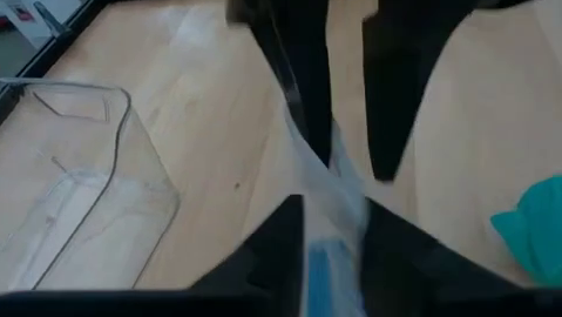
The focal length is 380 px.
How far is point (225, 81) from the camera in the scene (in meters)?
0.42

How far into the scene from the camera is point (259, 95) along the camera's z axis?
0.39 m

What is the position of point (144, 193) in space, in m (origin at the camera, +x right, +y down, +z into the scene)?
(-0.121, 0.031, 0.341)

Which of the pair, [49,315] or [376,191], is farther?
[376,191]

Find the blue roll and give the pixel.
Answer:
(319, 274)

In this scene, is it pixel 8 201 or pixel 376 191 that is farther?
pixel 8 201

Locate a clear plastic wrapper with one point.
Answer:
(327, 186)

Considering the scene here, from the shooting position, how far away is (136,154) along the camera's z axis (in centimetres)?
37.7

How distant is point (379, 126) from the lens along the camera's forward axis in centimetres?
14.7

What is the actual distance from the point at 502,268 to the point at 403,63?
17.2cm

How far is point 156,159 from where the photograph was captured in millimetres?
366

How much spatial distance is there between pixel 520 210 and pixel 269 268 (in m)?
0.22

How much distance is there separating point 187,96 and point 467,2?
0.34m

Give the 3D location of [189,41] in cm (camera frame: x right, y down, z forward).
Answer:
(-11.9, -15.2, 49.3)

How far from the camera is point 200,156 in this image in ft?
1.17

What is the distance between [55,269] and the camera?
309 mm

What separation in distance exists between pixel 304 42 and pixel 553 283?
20.7 cm

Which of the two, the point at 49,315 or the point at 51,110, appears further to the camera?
the point at 51,110

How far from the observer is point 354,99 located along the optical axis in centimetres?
36.1
